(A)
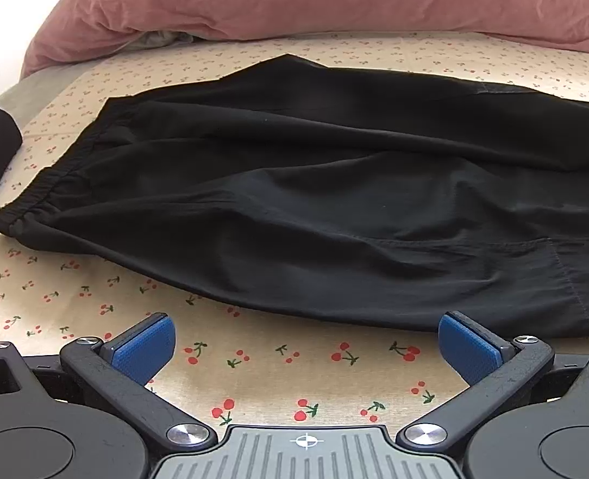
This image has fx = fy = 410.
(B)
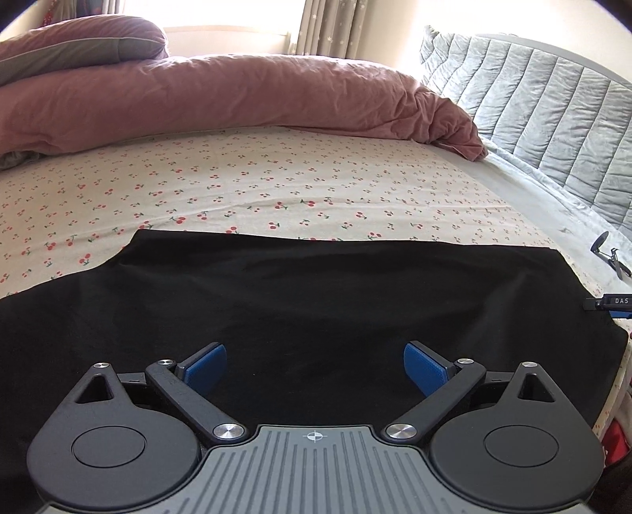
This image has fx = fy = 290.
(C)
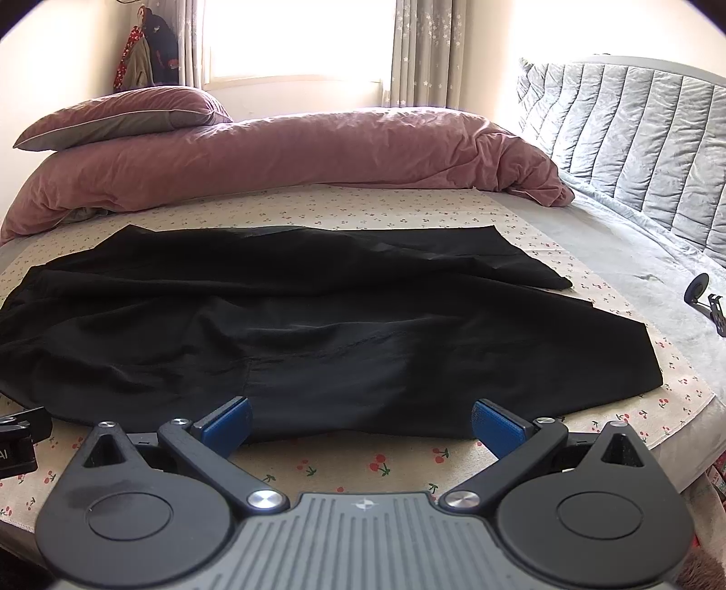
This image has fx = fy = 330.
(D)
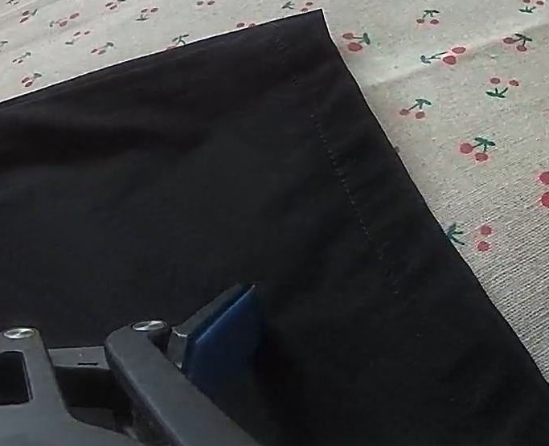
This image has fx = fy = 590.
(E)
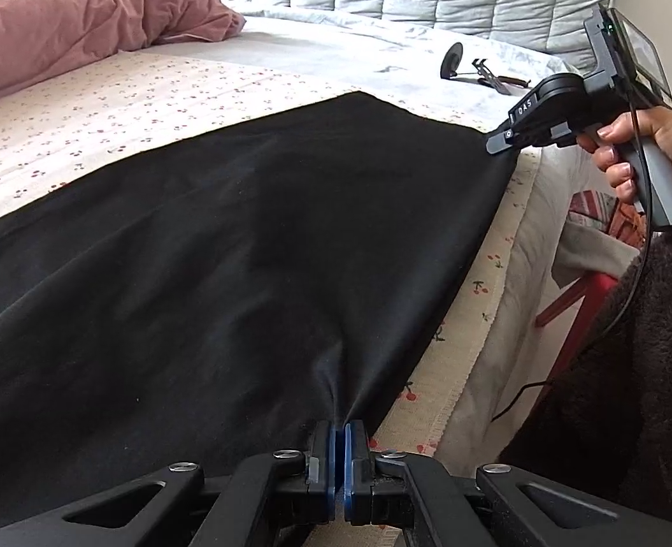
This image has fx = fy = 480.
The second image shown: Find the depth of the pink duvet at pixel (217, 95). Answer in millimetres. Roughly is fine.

About 480 mm

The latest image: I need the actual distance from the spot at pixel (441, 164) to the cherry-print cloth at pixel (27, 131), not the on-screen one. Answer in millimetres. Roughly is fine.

About 439 mm

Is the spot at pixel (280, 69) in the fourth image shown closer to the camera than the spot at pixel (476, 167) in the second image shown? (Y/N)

Y

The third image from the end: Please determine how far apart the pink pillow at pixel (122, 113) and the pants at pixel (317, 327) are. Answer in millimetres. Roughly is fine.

About 814 mm

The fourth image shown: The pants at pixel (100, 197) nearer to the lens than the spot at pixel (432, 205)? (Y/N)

N

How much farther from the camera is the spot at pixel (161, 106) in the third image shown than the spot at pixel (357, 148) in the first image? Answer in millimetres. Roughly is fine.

219 mm

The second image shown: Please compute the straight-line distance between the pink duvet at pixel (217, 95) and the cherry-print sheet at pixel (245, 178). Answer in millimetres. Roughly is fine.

About 256 mm

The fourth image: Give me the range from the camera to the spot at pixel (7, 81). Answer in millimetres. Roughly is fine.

About 276 mm

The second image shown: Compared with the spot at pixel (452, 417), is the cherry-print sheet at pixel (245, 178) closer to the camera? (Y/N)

N

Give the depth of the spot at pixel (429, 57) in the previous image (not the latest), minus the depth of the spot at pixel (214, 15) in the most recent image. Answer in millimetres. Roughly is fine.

-670 mm

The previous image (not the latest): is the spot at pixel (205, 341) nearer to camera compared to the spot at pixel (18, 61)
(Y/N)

Y

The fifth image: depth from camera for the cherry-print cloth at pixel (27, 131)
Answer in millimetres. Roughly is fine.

About 434 mm

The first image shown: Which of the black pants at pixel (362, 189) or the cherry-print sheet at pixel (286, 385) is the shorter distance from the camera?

The cherry-print sheet

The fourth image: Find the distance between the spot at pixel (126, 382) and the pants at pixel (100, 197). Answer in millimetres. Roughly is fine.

About 127 mm

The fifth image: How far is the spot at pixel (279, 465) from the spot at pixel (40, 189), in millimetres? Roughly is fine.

About 333 mm

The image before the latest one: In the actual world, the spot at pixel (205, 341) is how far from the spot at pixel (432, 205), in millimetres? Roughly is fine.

About 93 mm

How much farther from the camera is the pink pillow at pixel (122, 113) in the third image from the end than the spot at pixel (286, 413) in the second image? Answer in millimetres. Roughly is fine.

402 mm

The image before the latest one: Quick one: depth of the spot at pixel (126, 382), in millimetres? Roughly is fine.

About 87 mm

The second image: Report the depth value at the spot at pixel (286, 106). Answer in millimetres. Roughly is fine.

About 570 mm

